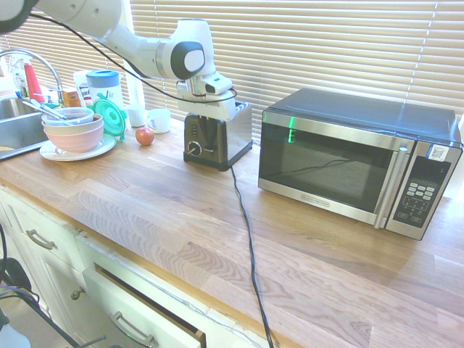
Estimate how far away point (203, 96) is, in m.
0.79
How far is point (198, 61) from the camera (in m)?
0.68
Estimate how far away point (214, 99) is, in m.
0.78
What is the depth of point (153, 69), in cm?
68.5
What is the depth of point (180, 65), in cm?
65.0
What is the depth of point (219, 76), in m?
0.77
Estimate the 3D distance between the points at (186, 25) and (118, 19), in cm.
20.8
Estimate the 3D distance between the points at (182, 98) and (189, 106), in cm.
3.3
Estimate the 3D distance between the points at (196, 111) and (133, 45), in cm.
24.5
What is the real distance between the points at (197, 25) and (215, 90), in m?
0.16
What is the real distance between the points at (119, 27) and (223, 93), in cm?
28.0
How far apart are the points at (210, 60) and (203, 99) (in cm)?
11.0
